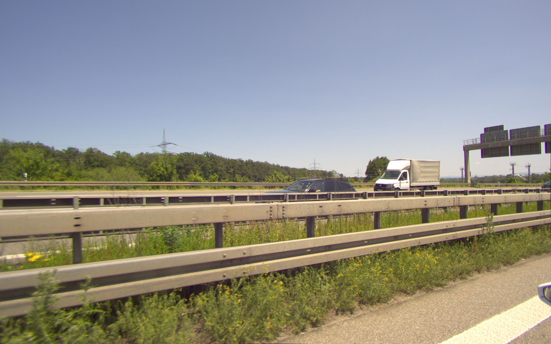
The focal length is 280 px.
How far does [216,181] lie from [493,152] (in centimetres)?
4917

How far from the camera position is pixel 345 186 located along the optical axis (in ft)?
41.8

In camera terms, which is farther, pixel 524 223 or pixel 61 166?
pixel 61 166

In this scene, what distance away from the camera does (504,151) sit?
4817 centimetres

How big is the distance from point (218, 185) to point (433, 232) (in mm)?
28035

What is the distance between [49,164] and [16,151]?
458 centimetres

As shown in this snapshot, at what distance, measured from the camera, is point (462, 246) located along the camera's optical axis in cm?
521

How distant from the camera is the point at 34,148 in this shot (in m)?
23.8

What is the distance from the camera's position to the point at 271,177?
37707 mm

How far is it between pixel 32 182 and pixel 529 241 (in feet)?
89.4

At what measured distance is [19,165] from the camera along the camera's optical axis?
2332cm

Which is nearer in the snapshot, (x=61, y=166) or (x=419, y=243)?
(x=419, y=243)

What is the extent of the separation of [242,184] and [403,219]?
1050 inches

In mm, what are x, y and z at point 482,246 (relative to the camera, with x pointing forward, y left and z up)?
(5077, -3675, -1257)

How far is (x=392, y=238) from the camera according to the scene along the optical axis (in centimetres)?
427

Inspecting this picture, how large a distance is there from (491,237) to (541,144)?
5276 centimetres

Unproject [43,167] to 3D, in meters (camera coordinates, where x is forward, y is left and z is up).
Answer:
(24.42, 20.22, 0.52)

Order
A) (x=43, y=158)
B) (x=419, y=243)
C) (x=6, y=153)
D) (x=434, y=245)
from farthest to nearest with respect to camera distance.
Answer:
(x=6, y=153) → (x=43, y=158) → (x=434, y=245) → (x=419, y=243)

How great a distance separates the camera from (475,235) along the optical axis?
6.12m

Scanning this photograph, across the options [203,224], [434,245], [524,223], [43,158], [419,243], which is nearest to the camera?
[203,224]

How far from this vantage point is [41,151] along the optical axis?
23799mm

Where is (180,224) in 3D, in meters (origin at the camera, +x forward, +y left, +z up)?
(2.85, 0.98, -0.49)

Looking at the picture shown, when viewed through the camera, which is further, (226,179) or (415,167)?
(226,179)
